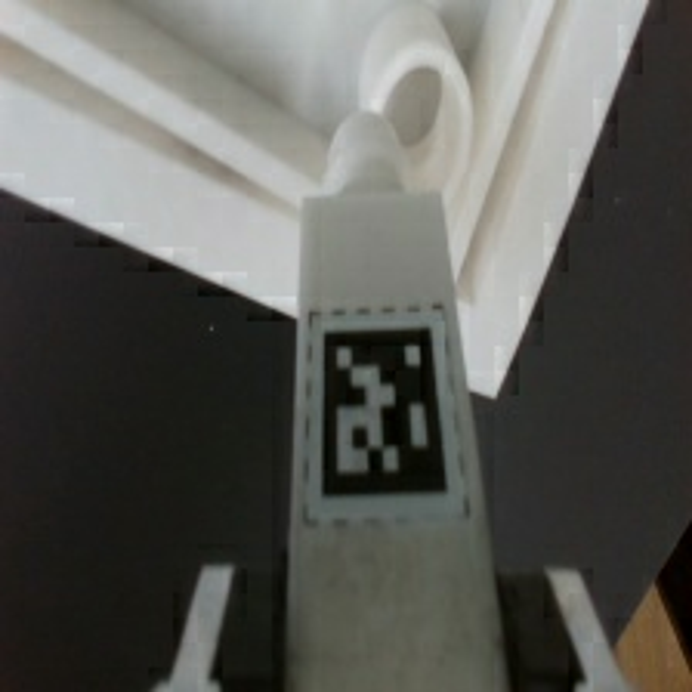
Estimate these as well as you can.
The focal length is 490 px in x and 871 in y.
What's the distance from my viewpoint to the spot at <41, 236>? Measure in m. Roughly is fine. Roughly 0.18 m.
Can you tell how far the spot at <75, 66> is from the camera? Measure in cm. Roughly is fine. 14 cm from the camera.
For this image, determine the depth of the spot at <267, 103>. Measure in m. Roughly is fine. About 0.17 m.
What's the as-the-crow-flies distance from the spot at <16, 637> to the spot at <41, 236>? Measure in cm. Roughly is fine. Approximately 14 cm.
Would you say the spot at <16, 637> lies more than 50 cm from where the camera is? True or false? false
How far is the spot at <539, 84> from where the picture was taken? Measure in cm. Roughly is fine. Somewhere near 15 cm.
